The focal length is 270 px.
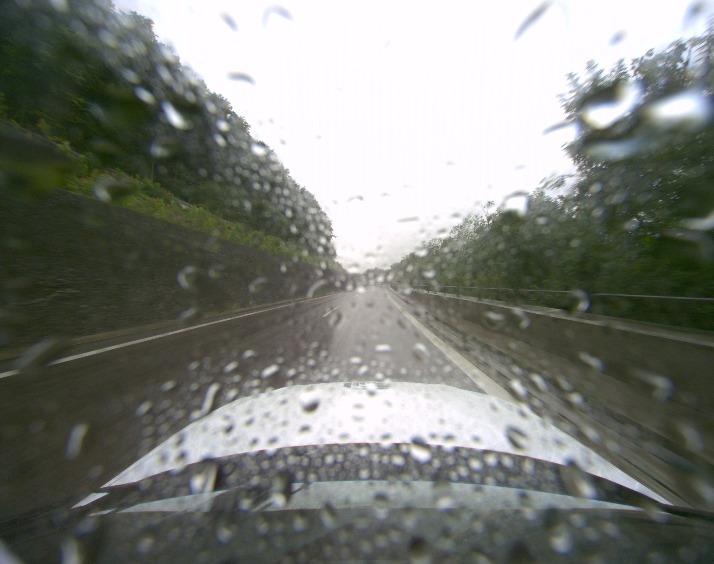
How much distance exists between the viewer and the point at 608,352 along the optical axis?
144 inches

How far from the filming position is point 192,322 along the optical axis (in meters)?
10.6

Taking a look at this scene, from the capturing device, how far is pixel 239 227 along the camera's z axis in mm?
32441

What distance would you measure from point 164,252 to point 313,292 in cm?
2337

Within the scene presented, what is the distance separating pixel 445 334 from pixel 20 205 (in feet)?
38.7

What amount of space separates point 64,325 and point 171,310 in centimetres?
370

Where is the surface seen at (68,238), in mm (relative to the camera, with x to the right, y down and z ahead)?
(-8537, -1198, 7772)

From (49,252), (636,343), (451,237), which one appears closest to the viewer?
(636,343)

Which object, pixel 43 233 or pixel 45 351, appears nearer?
pixel 45 351

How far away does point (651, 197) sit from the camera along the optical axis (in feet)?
27.6

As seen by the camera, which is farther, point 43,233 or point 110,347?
point 43,233

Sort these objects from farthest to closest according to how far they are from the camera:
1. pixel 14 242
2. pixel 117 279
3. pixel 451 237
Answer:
pixel 451 237
pixel 117 279
pixel 14 242

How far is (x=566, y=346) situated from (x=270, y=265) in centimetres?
2220

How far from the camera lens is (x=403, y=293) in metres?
29.8

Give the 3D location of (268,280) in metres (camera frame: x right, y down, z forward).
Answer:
(-7.59, 0.01, 21.80)

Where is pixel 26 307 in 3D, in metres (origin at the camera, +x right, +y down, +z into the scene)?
(-7.88, 0.62, 6.27)

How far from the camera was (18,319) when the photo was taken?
607 centimetres

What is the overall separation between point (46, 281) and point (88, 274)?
1172mm

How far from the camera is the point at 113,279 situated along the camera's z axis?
28.6ft

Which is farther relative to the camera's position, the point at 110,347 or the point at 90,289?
the point at 90,289

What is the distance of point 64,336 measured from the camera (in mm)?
6813

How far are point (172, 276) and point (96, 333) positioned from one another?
4221 millimetres

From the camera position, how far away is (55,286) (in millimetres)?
7000
